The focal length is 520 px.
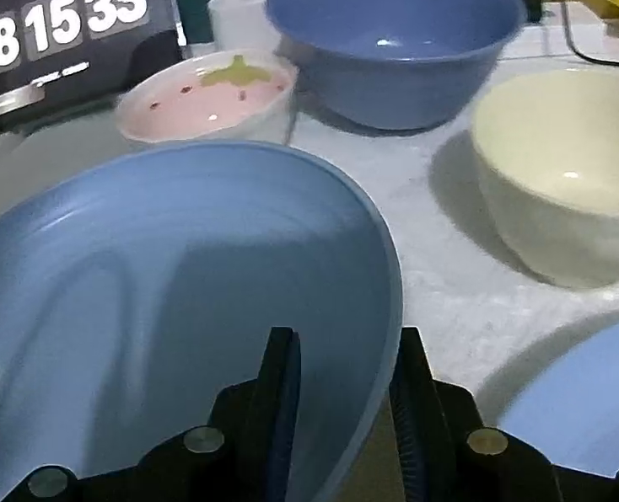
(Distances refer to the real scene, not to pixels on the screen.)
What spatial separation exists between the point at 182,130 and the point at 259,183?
0.192 metres

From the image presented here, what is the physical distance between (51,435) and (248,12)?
14.44 inches

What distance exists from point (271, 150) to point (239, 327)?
63 mm

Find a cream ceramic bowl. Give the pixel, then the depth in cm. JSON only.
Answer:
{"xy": [592, 168], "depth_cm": 25.2}

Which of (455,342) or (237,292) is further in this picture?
(455,342)

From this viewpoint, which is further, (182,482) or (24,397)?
(24,397)

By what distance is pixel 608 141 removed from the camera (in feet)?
0.784

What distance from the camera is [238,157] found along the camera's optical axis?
0.623 ft

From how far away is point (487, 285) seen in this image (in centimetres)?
23.2

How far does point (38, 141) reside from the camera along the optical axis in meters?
0.433

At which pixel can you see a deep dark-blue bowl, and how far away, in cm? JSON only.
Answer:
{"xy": [391, 43], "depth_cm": 36.7}

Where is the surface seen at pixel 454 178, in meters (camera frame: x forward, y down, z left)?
(0.293, -0.042, -0.085)

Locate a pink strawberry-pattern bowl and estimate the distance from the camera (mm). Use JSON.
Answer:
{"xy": [208, 98], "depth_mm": 361}

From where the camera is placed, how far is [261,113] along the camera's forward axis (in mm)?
276

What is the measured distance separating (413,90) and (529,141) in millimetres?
71

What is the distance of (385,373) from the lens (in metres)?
0.103

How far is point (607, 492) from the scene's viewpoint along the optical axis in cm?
6.9

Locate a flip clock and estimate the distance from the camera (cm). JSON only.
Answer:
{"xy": [62, 25], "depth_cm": 41.7}

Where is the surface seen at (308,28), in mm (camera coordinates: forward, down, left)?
(336, -153, 2)

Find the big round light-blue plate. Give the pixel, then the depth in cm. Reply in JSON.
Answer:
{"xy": [129, 312], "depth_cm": 18.4}

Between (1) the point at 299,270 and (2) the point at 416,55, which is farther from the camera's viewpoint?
(2) the point at 416,55

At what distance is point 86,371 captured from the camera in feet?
0.557
